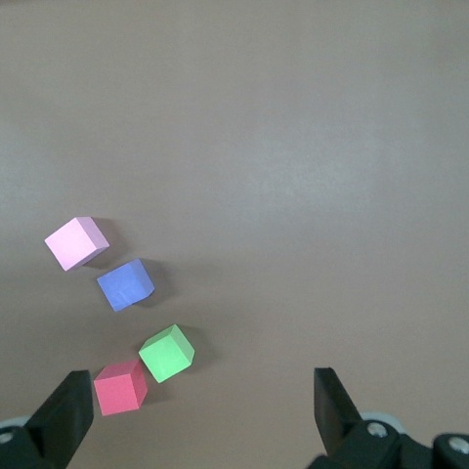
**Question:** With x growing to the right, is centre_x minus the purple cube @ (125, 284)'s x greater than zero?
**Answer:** Yes.

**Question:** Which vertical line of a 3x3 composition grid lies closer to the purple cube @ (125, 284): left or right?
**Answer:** Left.

